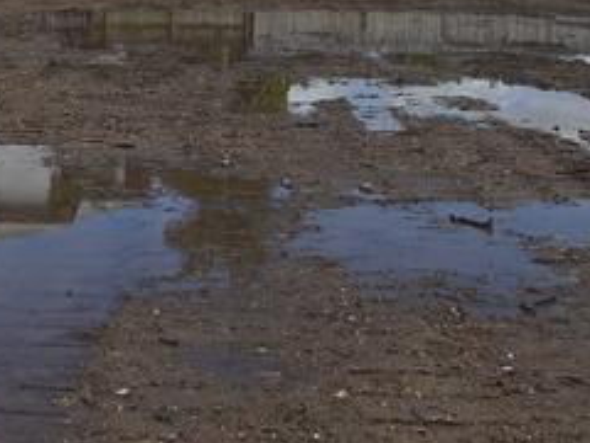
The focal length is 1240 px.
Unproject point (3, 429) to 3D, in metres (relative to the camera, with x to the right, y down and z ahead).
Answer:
(-1.03, 0.74, 4.33)

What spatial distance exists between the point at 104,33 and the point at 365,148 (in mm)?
9063

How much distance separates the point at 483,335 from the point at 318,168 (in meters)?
3.38

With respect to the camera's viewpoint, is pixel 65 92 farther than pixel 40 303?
Yes

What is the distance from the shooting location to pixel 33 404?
4549mm

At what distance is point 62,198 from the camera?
25.5ft

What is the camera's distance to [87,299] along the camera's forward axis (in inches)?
229

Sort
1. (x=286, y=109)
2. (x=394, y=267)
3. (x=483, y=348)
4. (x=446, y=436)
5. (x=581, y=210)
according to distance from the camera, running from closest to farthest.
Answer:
(x=446, y=436)
(x=483, y=348)
(x=394, y=267)
(x=581, y=210)
(x=286, y=109)

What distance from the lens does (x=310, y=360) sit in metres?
5.16

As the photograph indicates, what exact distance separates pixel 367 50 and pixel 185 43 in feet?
7.92

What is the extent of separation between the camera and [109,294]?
233 inches

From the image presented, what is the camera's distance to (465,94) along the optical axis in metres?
12.6

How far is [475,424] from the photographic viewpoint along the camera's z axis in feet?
15.2

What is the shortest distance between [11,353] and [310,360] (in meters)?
1.24

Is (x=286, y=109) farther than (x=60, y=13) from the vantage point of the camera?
No

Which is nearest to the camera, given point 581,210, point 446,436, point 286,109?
point 446,436

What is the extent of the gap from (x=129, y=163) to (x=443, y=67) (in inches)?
264

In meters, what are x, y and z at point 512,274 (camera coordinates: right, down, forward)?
(1.09, 0.27, 6.55)

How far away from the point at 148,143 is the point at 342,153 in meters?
1.49

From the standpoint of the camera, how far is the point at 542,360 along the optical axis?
5.33 meters

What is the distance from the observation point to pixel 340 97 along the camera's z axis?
39.9 feet

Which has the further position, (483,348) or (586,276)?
(586,276)

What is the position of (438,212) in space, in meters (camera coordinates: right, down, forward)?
(0.86, -0.06, 7.76)
